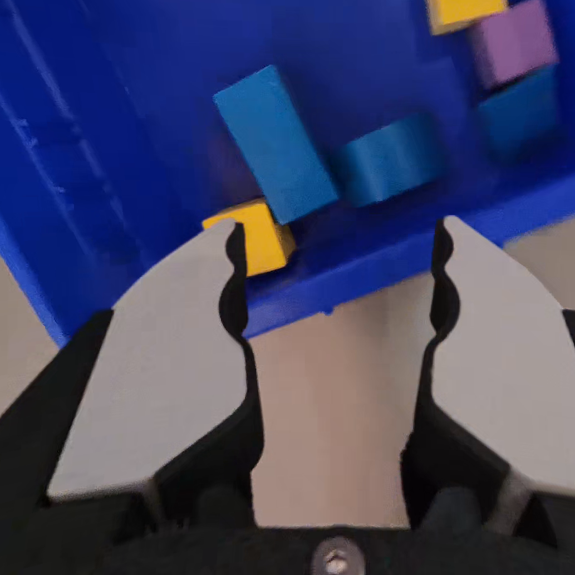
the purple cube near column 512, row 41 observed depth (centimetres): 15.9
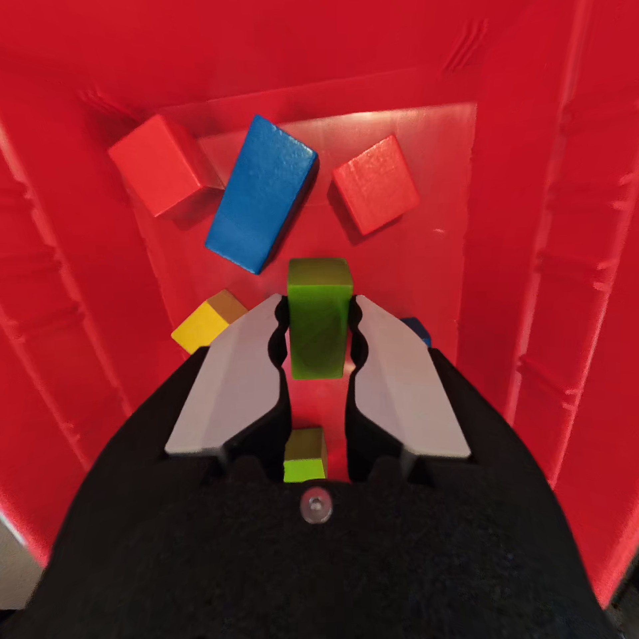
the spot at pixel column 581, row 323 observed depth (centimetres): 9.3
